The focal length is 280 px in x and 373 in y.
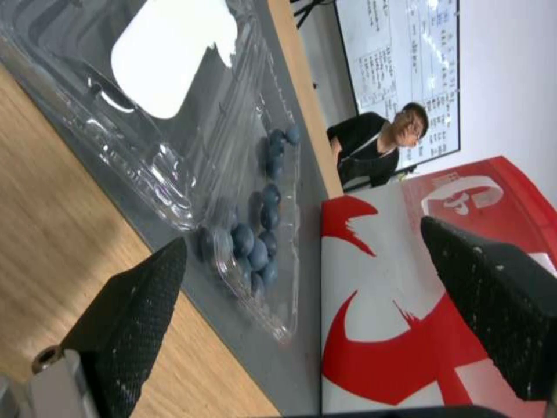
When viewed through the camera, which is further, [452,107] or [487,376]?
[452,107]

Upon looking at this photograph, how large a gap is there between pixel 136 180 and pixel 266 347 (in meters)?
0.15

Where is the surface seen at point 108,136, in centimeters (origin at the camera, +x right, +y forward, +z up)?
(-7.8, 12.9, 2.6)

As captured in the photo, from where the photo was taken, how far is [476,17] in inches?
92.65

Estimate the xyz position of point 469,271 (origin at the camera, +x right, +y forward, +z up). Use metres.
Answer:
(0.062, 0.090, -0.014)

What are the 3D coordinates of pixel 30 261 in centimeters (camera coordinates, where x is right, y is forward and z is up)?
(-8.3, 9.4, -1.2)

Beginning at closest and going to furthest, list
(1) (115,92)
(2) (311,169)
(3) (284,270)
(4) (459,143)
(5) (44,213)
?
(5) (44,213) < (1) (115,92) < (3) (284,270) < (2) (311,169) < (4) (459,143)

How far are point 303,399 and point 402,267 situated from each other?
178 mm

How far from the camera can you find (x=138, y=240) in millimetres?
135

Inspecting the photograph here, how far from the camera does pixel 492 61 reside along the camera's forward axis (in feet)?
8.27

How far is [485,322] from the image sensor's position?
0.280 ft

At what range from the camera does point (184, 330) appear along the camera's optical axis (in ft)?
0.50

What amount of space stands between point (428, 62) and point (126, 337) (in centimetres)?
299.7

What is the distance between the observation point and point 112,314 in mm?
75

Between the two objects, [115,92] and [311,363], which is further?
[311,363]

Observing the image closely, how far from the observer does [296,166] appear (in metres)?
0.31

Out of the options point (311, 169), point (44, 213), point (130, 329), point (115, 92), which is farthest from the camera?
point (311, 169)

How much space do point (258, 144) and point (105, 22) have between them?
0.17 metres

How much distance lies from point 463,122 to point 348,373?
3165 millimetres

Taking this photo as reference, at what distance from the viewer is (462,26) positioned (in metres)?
2.39

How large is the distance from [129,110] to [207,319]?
9.7cm

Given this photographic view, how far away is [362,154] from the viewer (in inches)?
80.12

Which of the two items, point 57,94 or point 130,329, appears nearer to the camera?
point 130,329
